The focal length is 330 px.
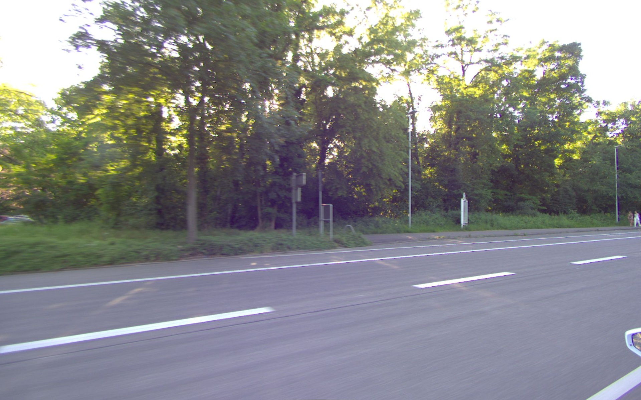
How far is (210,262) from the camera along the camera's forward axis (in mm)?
9832

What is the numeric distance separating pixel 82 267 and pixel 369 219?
18542 millimetres

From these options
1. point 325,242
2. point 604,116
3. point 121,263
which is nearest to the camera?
point 121,263

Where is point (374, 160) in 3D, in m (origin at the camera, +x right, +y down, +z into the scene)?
(3.05, -2.40, 19.54)

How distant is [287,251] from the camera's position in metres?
12.5

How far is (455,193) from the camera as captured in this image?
32708mm

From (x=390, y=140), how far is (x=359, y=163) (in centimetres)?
326

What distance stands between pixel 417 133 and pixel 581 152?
27.0m

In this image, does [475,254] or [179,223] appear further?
[179,223]

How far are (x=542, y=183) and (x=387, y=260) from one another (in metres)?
34.7

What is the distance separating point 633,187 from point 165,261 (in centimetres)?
4839

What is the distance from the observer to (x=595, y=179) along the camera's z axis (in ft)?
118

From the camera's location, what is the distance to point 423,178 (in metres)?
34.0

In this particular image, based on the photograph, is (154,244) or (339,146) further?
(339,146)

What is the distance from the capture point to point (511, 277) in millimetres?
6833

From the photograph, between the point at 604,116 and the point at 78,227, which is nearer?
the point at 78,227

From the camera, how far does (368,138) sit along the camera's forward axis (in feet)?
62.2

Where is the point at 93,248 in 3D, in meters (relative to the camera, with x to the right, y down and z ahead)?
(-6.78, 1.31, 9.72)

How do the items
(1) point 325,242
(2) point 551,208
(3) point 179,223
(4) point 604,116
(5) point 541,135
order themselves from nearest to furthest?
1. (1) point 325,242
2. (3) point 179,223
3. (5) point 541,135
4. (2) point 551,208
5. (4) point 604,116

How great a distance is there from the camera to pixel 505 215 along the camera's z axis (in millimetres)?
30396

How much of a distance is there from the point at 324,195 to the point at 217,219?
388 inches

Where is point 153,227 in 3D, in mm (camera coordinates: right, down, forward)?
(-9204, 1282, 17816)

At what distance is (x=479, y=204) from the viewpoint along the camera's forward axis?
3495 cm
